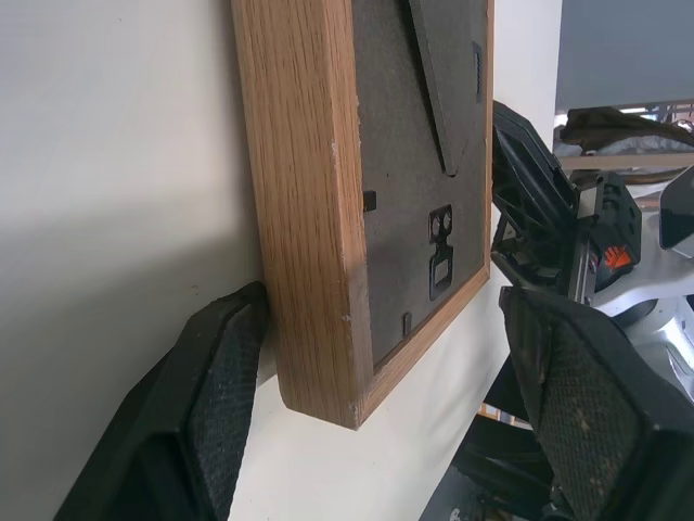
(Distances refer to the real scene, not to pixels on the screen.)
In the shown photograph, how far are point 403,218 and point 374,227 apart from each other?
0.69 inches

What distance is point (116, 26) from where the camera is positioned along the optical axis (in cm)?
7.1

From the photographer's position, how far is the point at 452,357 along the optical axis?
0.851 ft

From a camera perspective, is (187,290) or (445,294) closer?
(187,290)

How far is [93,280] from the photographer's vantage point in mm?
72

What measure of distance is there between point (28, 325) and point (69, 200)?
0.020 metres

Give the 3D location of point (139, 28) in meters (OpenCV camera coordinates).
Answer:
(-0.036, -0.041, 0.074)

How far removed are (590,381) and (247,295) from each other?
0.065m

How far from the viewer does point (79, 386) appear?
72mm

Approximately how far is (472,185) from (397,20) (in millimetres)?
75

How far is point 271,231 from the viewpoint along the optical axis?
0.095m

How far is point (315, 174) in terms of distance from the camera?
0.085 metres

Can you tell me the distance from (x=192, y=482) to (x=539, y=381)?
6.3cm

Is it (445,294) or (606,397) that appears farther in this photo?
(445,294)

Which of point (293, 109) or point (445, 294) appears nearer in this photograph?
point (293, 109)

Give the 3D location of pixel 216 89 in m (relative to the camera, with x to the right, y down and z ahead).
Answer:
(-0.027, -0.036, 0.088)

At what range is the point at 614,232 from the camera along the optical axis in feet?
0.589

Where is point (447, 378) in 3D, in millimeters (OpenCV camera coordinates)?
(60, 69, 257)

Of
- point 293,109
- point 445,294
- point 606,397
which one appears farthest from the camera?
point 445,294

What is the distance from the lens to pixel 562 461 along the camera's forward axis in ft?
0.242

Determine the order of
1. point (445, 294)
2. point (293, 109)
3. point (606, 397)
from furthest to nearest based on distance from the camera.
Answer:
1. point (445, 294)
2. point (293, 109)
3. point (606, 397)

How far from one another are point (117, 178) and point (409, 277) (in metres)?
0.079

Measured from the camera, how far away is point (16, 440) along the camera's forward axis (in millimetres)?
65
